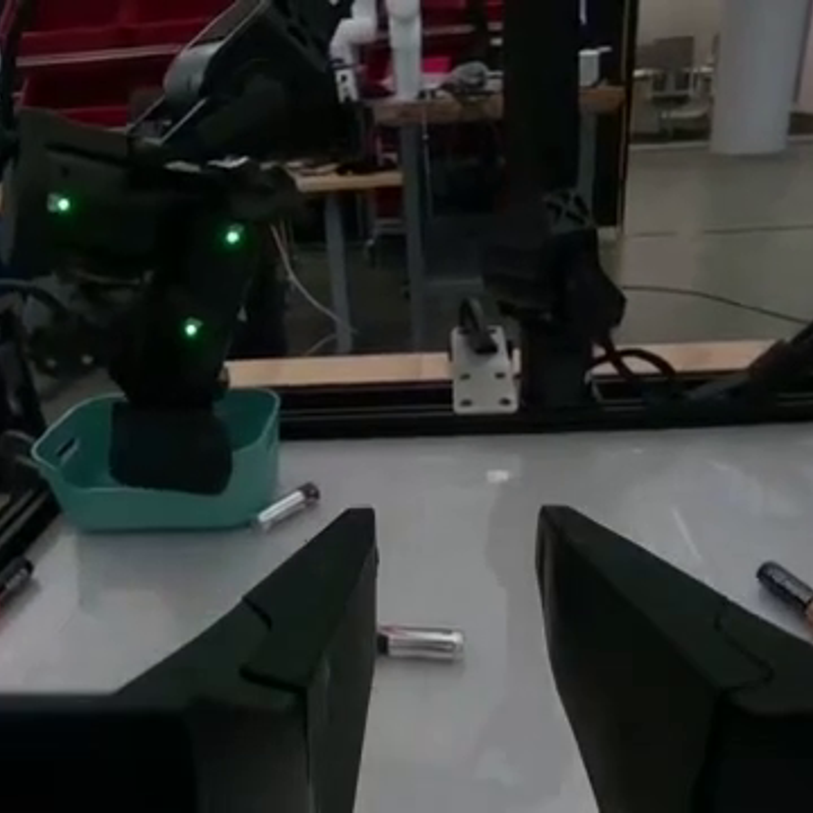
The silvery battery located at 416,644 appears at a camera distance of 359 millimeters.
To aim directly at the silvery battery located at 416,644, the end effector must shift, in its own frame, down.
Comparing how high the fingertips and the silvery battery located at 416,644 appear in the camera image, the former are higher.
